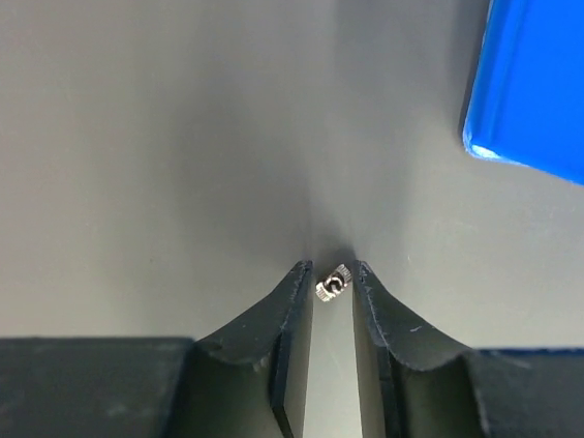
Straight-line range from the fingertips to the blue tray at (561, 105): 9.0 centimeters.
